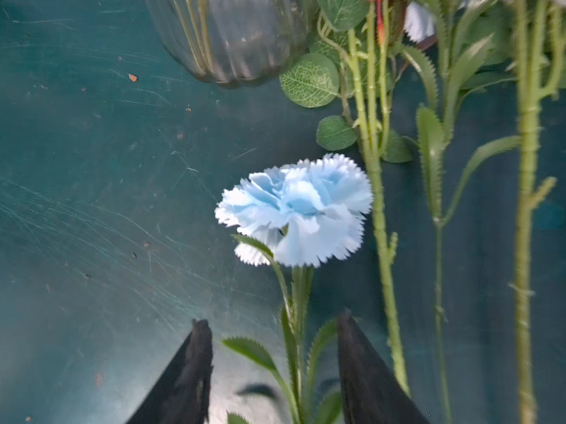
- left-right and up-down from the gripper axis to the blue flower at <294, 210>: right by 1.0 cm, then up by 2.4 cm
